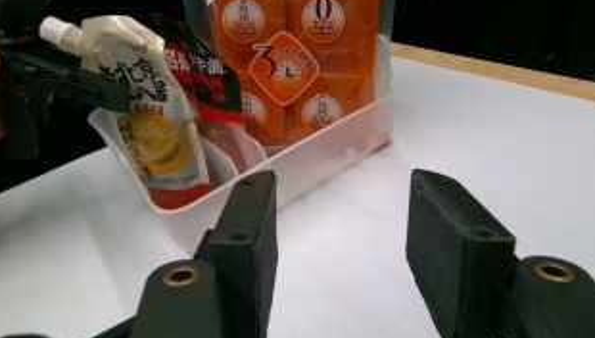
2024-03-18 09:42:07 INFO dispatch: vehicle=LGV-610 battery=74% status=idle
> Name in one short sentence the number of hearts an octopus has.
An octopus has three hearts.
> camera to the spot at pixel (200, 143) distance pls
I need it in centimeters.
I'd say 32.9 cm.
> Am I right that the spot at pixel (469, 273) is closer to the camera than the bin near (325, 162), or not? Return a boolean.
true
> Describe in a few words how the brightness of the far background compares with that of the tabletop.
Much darker than the tabletop
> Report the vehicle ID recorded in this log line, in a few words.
LGV-610
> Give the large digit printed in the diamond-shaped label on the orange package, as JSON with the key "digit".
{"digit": 3}
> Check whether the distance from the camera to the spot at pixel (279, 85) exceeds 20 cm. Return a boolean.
true
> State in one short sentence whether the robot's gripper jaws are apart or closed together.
The gripper jaws are apart, with nothing held between them.
